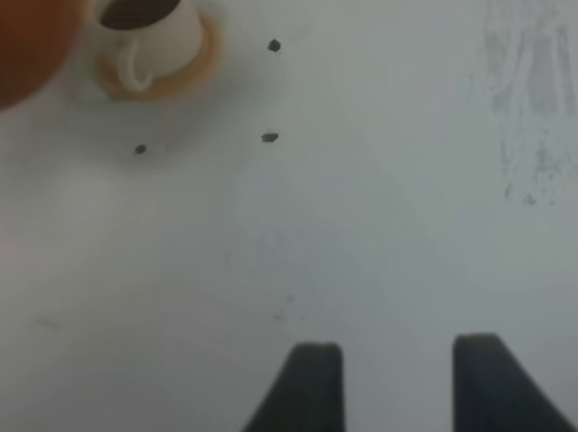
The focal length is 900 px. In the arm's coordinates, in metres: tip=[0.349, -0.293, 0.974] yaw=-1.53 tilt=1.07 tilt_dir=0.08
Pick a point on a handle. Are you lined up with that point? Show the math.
Handle: at (132, 82)
Where the gripper would land if lowered straight down: below the image
Error right in the image ≈ -0.143 m
Error up in the image ≈ 0.296 m
Image right, in the arm's axes = (cos(yaw), sin(yaw)) = (cos(-1.53), sin(-1.53)) = (0.041, -0.999)
Image up, in the arm's axes = (-sin(yaw), cos(yaw)) = (0.999, 0.041)
Move = error right × image right + error up × image up = -0.143 × (0.041, -0.999) + 0.296 × (0.999, 0.041) = (0.290, 0.155) m
Target = tip + move = (0.349, -0.293) + (0.290, 0.155) = (0.639, -0.138) m
Length of the move = √(0.290² + 0.155²) = 0.329 m
Lined up (within 0.02 m)? 0.329 ≥ 0.02, so no
